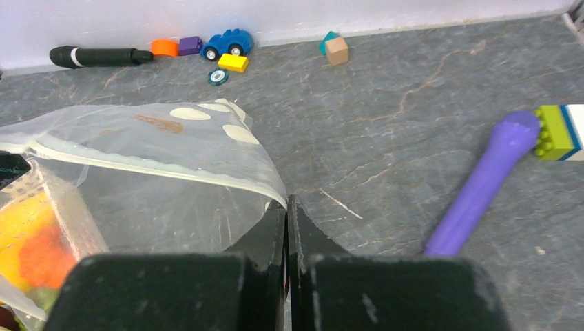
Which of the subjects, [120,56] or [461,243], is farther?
[120,56]

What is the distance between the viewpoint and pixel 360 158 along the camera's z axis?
16.61 inches

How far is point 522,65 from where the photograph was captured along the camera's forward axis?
17.48 inches

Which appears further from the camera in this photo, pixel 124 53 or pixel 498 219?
pixel 124 53

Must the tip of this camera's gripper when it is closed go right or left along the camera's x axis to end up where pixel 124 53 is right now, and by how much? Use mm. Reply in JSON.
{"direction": "left", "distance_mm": 318}

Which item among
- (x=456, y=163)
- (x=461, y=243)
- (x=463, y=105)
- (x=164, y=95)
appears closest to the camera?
(x=461, y=243)

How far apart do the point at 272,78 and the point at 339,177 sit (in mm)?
219

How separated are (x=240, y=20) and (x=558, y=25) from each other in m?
0.522

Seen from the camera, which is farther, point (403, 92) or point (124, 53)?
point (124, 53)

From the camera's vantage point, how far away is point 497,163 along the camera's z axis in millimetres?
350

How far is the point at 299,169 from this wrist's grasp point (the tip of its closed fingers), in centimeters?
28.1

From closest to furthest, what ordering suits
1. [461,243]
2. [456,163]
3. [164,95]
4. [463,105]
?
[461,243] < [456,163] < [463,105] < [164,95]

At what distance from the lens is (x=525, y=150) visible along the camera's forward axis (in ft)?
1.158

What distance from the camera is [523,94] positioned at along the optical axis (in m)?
0.423

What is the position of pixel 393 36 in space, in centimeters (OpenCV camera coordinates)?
(17.8, -22.5, 51.3)

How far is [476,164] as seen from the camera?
0.390 meters

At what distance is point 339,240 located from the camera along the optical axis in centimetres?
37.8

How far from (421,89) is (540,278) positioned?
0.284m

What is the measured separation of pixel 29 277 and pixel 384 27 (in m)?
0.636

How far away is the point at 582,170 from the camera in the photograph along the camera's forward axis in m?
0.364

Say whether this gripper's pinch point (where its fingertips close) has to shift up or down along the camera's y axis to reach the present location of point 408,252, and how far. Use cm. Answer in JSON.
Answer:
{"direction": "down", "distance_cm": 8.7}

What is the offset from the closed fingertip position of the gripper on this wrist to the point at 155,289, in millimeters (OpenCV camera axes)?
(-13, -3, -118)

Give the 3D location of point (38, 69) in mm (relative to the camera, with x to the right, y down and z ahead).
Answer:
(-549, -210, 644)

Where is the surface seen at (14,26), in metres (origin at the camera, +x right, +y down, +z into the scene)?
(-0.541, -0.274, 0.582)

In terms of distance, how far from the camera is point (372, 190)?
399 mm

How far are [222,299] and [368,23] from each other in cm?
58.7

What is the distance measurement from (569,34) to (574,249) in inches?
13.34
